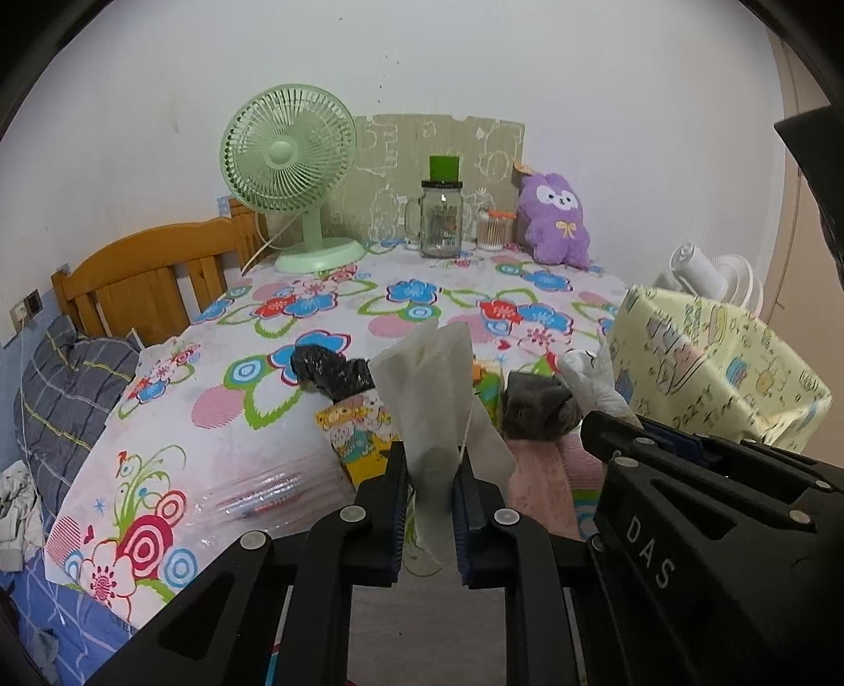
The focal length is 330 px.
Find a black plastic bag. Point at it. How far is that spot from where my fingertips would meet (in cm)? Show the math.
Where the fingertips would meet: at (425, 453), depth ≈ 13.1 cm
Black plastic bag: at (341, 377), depth ≈ 23.7 cm
Ahead = object depth − fingertip depth = 23.7 − 13.1 = 10.6 cm
Right of the fingertips ≈ -6.3 cm
Down from the fingertips ≈ -2.8 cm
Distance = √(ahead² + right² + down²) = √(10.6² + (-6.3)² + (-2.8)²) = 12.6 cm
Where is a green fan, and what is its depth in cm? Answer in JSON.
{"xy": [288, 146], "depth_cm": 34.4}
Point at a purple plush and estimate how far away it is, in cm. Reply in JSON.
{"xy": [552, 210], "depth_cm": 52.8}
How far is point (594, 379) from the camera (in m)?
0.141
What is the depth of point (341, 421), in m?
0.200
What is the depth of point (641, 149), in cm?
51.9
